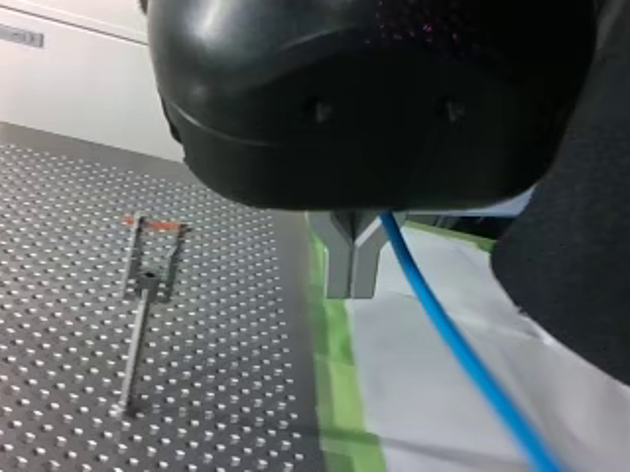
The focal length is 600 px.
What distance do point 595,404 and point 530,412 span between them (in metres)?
0.102

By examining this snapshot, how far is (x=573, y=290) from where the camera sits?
2.488 feet

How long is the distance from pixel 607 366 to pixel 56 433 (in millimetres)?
620

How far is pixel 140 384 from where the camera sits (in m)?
0.461

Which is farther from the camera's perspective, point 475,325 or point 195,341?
point 475,325

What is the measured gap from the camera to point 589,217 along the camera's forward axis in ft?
2.446

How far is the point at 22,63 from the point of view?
1182 millimetres

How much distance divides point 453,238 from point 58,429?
642mm

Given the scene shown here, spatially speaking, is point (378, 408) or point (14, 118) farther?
point (14, 118)

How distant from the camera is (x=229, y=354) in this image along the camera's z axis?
52.1 cm

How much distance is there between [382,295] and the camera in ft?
2.284

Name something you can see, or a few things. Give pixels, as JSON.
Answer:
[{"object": "blue cable", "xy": [445, 329]}]

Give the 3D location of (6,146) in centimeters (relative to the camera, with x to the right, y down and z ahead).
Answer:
(-37.2, -10.8, 72.4)

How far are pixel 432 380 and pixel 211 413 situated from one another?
23.5cm

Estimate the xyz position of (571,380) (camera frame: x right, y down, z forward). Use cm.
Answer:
(29.4, 16.6, 68.7)

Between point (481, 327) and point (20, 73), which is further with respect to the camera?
point (20, 73)

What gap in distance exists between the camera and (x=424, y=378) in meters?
0.587

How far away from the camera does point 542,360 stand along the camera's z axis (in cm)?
70.8
